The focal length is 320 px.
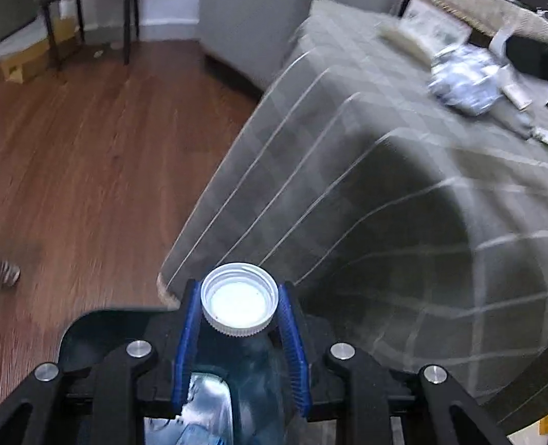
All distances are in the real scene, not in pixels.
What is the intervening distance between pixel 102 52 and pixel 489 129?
160.6 cm

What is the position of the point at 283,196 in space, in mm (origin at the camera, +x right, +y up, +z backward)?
(7, 19, -228)

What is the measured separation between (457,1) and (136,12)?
1474mm

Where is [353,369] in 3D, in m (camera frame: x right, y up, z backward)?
(0.021, -0.037, -0.071)

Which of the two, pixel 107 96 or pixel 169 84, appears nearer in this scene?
pixel 107 96

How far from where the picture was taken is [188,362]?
0.08 meters

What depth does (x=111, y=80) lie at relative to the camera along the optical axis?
104.6cm

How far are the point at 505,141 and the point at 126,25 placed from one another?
1244 mm

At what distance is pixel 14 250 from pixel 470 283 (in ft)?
2.71

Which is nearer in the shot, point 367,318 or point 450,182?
point 450,182

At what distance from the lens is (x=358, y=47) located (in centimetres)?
23.0

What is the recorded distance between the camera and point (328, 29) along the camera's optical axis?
0.814 feet

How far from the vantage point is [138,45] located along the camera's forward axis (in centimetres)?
128.7

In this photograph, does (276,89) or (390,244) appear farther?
(276,89)

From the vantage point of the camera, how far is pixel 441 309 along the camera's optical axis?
5.58 inches

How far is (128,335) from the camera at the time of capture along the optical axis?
346 mm

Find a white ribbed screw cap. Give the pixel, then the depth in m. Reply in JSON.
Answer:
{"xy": [238, 298], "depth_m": 0.122}

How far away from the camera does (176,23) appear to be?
131.6 centimetres
